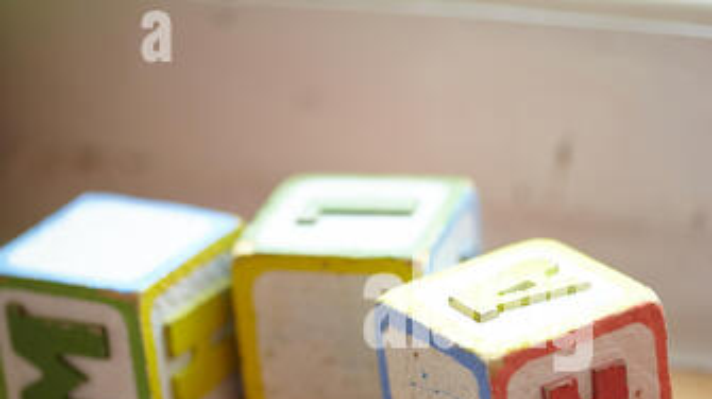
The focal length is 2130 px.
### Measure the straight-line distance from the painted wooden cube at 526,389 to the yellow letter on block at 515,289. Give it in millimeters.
Roughly 29 millimeters in a straight line.

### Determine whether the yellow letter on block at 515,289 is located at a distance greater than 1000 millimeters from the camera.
Nope

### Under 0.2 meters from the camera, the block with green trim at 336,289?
Nope

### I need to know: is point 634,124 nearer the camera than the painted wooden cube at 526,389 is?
Nope

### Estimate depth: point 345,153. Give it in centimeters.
52.9 centimeters or so.

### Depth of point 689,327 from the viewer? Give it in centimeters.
It's roughly 51.6 centimeters from the lens.

